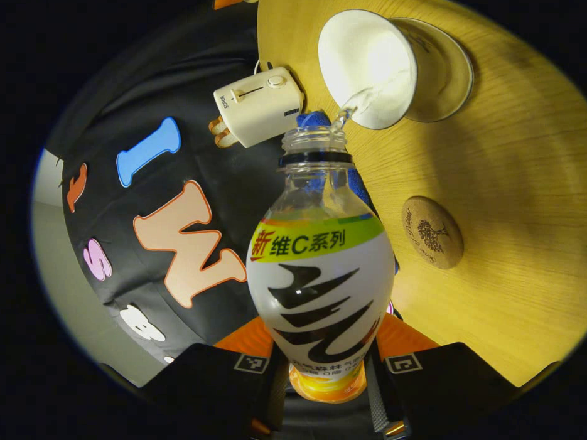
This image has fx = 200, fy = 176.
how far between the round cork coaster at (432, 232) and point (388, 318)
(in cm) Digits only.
18.1

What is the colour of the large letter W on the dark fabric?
Peach with an orange edge

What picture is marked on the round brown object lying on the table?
A tree

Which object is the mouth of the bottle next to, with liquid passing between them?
A white cup

